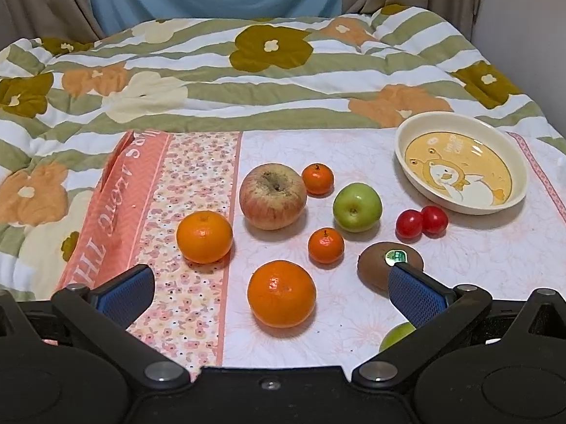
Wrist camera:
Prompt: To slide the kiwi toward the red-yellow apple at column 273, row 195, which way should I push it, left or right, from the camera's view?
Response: Left.

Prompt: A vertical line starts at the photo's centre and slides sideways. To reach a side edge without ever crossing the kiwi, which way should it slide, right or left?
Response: Left.

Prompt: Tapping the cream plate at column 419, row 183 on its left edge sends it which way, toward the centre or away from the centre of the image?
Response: Away from the centre.

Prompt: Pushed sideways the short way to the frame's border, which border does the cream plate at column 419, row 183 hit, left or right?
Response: Right.

